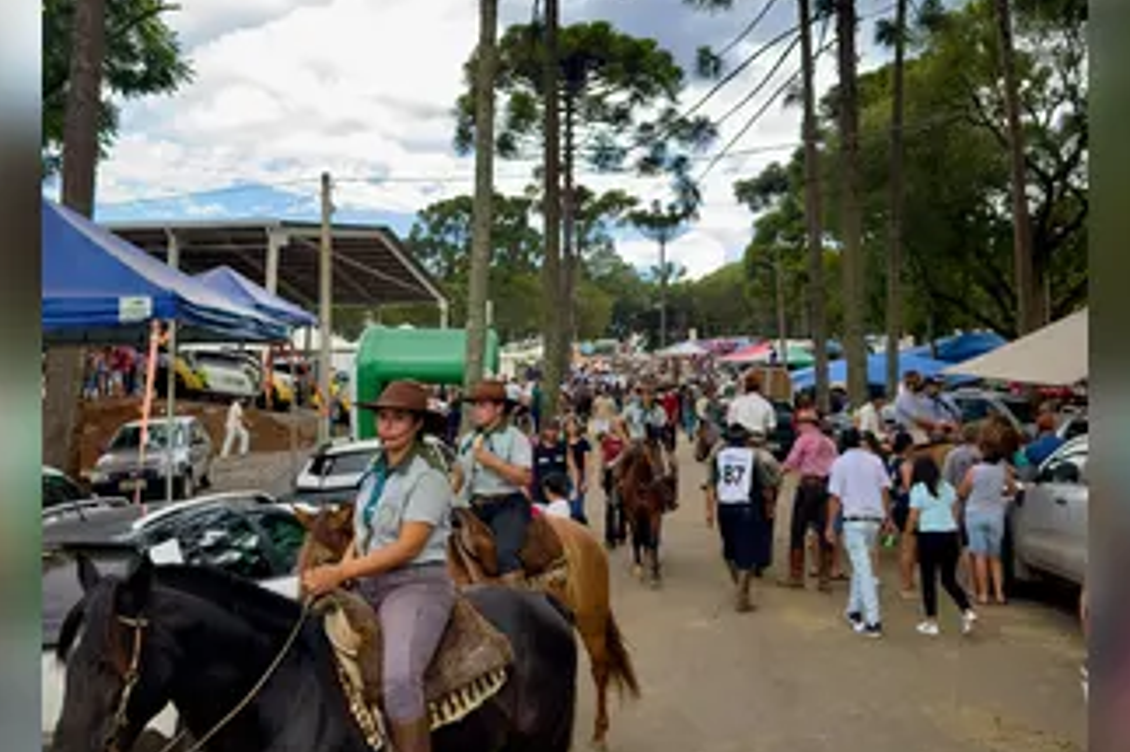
depth to the saddle blanket located at (446,669) (metres) ... 4.07
the spot at pixel (418,606) depth from viewpoint (metres) ... 4.03
the horse rider located at (400,585) z-depth (metres) ... 4.06
